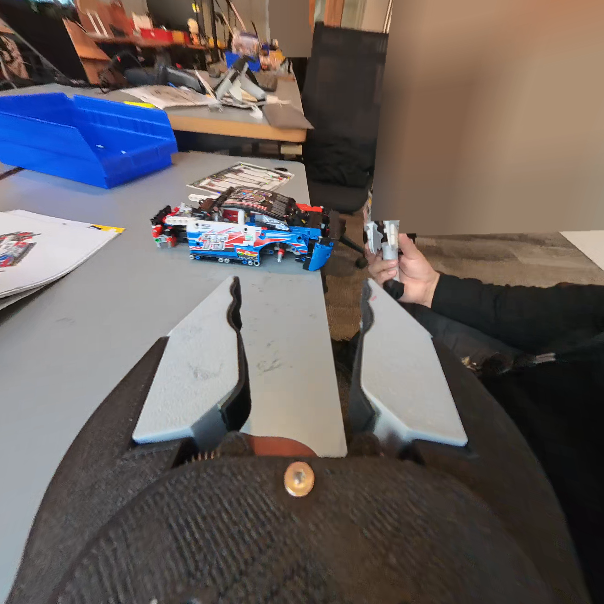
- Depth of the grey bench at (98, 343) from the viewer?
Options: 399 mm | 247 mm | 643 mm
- 247 mm
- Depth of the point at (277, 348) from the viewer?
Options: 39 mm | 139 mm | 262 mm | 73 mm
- 262 mm
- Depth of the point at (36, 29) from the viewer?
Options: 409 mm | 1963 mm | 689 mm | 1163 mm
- 689 mm
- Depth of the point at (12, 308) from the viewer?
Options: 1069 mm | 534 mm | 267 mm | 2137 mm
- 267 mm
